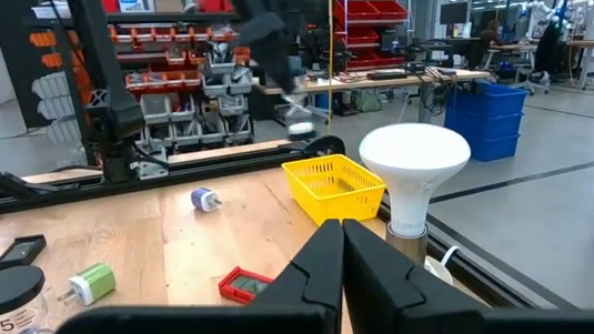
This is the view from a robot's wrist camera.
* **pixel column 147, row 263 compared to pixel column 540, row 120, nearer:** pixel column 147, row 263
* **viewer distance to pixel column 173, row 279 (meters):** 0.42
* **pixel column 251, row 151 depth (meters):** 0.80
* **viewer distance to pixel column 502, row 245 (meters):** 1.91
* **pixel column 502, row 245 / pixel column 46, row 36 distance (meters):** 3.04
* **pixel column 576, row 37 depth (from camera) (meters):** 4.68
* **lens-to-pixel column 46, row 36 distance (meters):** 2.34
